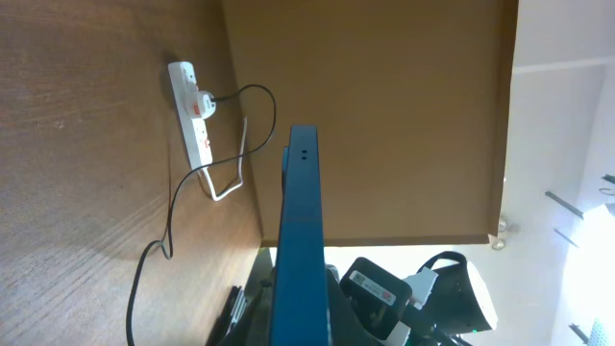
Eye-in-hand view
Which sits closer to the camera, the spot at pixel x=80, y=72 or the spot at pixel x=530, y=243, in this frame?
spot at pixel x=80, y=72
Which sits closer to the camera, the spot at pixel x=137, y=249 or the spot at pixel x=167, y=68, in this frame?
spot at pixel x=137, y=249
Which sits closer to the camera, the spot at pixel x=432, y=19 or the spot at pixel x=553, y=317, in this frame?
spot at pixel x=432, y=19
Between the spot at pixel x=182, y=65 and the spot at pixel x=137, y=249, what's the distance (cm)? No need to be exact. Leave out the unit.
33
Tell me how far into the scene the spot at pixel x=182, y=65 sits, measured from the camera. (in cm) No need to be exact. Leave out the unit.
56
